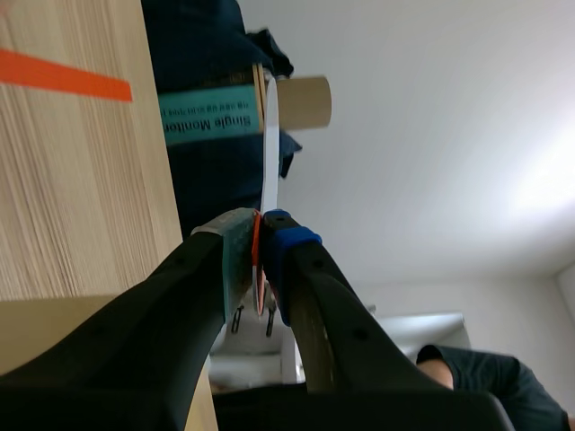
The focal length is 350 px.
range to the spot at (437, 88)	37.9 in
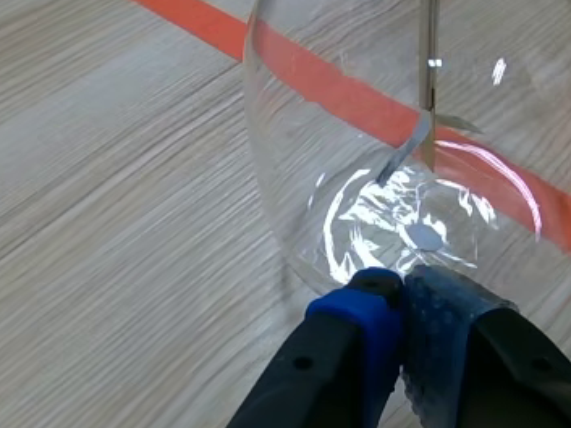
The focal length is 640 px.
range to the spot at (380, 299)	4.4 in
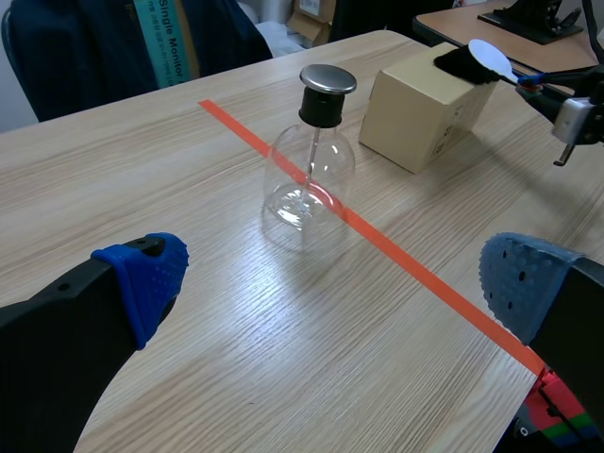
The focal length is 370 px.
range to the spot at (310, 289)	13.8 in
